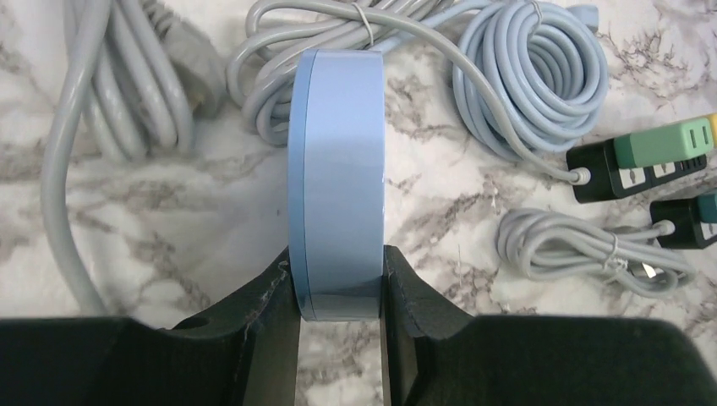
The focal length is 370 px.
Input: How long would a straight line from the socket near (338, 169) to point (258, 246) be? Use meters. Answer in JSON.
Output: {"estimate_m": 0.104}
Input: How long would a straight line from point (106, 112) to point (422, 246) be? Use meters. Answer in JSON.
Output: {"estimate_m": 0.178}
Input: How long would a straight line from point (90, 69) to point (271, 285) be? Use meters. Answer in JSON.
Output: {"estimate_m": 0.110}
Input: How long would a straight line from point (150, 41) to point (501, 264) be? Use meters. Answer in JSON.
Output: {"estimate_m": 0.246}
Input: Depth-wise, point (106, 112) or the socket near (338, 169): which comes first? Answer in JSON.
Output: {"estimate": "socket near (338, 169)"}
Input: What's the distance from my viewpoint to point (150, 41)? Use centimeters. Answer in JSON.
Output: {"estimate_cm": 14.3}
